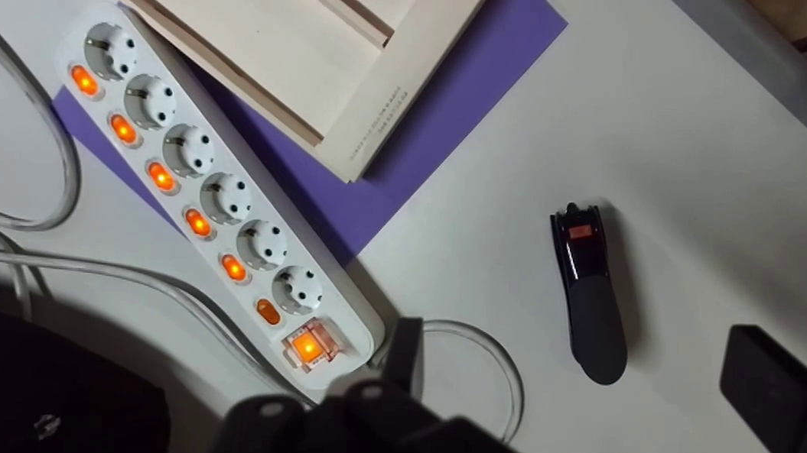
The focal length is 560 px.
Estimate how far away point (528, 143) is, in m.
0.42
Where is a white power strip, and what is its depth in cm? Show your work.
Position in the image: (130, 81)
Endpoints: (176, 224), (259, 161)
Span in pixels = √((259 − 176)² + (224 − 161)²) = 104 px
Actual span ≈ 8.3 cm
Depth = focal length × actual span / span in pixels = 560 × 8.3 / 104 = 44.7 cm
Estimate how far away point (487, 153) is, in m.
0.42
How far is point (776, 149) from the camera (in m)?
0.41
